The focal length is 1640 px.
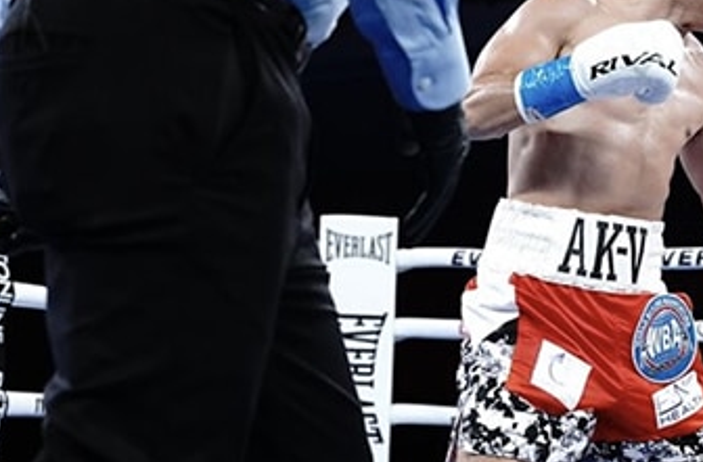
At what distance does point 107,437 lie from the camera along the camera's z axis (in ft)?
3.40

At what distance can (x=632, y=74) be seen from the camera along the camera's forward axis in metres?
2.15

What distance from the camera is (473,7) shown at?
30.1ft

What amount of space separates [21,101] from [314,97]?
889 cm

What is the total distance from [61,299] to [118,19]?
0.62ft

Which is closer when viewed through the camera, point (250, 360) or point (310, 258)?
point (250, 360)

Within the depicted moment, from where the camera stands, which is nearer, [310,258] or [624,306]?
[310,258]

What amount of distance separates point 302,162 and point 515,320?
142 centimetres

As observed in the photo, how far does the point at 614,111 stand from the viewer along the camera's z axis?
2667 millimetres

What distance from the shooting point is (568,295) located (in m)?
2.55

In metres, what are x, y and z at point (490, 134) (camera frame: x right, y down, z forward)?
(0.21, -0.14, 2.42)

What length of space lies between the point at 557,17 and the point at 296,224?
1610 mm

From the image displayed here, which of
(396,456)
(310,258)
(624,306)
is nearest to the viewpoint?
(310,258)

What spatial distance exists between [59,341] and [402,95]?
31 centimetres

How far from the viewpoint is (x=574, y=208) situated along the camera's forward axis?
2.65m

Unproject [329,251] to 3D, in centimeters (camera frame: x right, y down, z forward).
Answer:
(-6, 5, 425)

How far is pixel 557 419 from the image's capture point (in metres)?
2.46

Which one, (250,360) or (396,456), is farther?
(396,456)

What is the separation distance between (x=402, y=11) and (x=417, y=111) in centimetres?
10

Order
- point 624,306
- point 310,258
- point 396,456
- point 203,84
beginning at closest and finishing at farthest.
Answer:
point 203,84 → point 310,258 → point 624,306 → point 396,456

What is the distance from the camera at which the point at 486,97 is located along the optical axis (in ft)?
7.84

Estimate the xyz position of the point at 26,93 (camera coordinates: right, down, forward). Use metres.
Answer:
(-0.21, -0.09, 1.11)

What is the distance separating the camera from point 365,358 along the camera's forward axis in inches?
167
